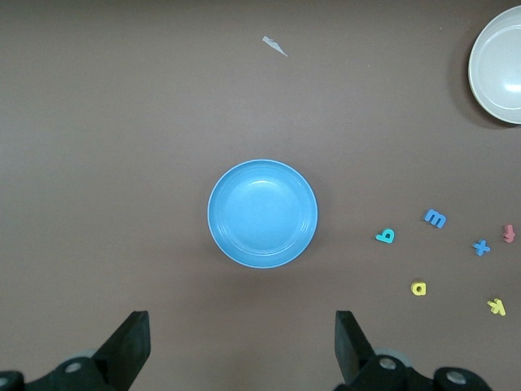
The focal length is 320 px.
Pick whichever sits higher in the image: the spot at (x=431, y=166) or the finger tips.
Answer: The spot at (x=431, y=166).
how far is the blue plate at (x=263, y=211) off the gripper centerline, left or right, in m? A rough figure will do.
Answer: Right 0.01 meters.
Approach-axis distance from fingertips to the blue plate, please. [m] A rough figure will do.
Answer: Approx. 0.42 meters.
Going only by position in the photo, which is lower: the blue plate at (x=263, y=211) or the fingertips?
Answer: The fingertips.
